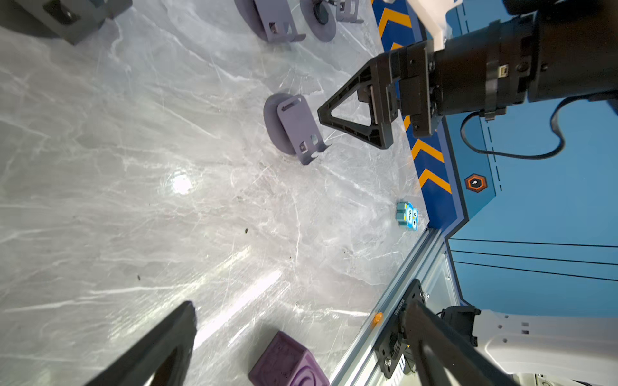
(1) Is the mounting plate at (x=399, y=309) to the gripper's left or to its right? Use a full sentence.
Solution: To center on the mounting plate at (x=399, y=309), the arm must translate right.
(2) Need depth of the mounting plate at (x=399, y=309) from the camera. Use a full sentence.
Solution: In camera coordinates, the mounting plate at (x=399, y=309) has a depth of 43.5 centimetres.
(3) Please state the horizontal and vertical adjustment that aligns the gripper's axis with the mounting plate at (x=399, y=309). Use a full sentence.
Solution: In the gripper's own frame, pointing the fingers straight at the mounting plate at (x=399, y=309) calls for a shift of 19.7 centimetres right and 31.0 centimetres down.
